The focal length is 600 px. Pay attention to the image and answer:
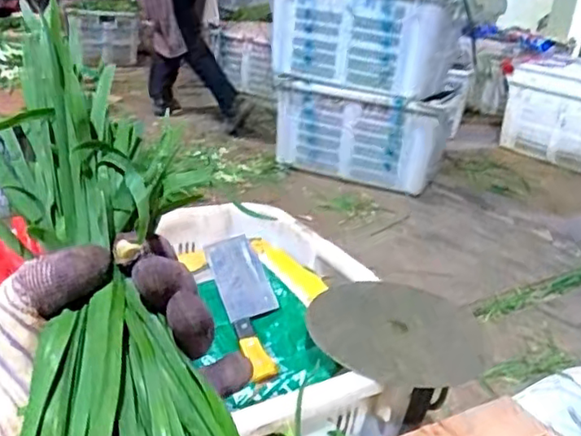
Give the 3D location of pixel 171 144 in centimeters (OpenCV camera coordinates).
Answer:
(-41.5, -25.6, 209.1)

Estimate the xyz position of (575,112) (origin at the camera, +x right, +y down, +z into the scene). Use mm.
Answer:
(1073, -396, 2260)

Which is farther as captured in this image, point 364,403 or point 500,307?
point 500,307

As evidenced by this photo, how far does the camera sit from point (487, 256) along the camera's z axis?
1.621m

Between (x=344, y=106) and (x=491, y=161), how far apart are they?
790 millimetres

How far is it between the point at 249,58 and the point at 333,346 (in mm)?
2351

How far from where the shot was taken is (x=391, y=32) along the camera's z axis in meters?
1.769

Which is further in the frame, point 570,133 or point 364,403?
point 570,133

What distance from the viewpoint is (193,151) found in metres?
2.108

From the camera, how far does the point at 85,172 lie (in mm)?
288

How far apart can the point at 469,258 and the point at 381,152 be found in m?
0.474

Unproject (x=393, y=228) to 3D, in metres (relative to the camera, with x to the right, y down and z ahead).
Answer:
(0.298, 0.032, 1.739)

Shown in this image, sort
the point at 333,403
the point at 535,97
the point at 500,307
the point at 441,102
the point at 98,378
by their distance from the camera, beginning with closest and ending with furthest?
1. the point at 98,378
2. the point at 333,403
3. the point at 500,307
4. the point at 441,102
5. the point at 535,97

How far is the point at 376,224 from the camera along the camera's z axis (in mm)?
1753

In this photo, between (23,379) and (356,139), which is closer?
(23,379)

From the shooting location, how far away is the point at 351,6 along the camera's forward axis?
179.0cm

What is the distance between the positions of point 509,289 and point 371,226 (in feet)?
1.385

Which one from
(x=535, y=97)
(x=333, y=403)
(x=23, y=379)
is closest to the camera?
(x=23, y=379)

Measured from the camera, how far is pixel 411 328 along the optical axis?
685 mm

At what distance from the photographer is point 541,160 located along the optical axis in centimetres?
238.3

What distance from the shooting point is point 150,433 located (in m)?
0.239

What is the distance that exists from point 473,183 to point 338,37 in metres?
0.704

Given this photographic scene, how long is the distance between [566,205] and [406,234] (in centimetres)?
70.6
